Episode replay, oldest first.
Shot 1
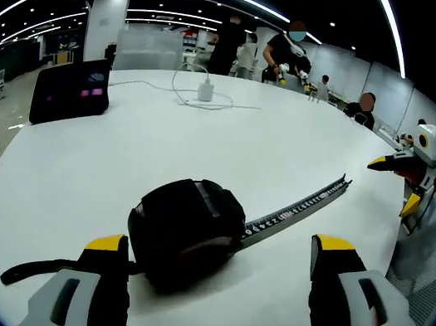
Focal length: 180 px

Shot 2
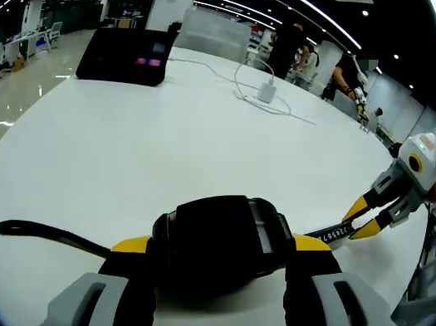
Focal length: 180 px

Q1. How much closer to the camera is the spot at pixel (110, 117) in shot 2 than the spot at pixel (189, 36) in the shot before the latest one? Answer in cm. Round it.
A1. 459

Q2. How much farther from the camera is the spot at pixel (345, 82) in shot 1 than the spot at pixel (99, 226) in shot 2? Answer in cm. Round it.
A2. 402

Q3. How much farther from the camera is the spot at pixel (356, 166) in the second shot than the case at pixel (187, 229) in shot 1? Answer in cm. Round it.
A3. 34

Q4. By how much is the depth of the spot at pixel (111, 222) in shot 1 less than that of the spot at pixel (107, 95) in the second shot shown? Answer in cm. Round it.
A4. 12

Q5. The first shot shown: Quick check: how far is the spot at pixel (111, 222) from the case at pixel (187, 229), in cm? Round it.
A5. 13

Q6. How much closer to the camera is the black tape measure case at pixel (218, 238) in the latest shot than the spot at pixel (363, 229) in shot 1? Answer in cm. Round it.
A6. 14

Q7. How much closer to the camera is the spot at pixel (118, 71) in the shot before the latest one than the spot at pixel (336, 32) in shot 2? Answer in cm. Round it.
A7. 251

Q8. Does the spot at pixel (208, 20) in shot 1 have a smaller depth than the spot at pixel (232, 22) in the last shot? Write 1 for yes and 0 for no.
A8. 0

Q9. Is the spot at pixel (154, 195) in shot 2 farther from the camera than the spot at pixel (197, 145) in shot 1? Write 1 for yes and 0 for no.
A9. 0

